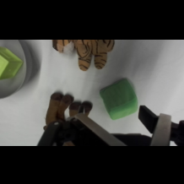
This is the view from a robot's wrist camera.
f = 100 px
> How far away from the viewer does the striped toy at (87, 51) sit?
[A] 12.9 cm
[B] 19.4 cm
[B]
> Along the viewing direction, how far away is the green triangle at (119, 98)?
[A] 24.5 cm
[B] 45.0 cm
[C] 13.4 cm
[A]
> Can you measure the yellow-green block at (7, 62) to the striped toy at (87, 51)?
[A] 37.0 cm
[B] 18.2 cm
[B]
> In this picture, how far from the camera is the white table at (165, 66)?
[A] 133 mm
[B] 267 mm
[B]
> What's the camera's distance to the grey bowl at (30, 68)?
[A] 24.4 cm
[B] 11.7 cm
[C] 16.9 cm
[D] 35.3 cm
[A]
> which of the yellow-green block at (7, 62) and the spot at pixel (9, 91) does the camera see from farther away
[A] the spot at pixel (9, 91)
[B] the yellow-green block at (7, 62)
[A]
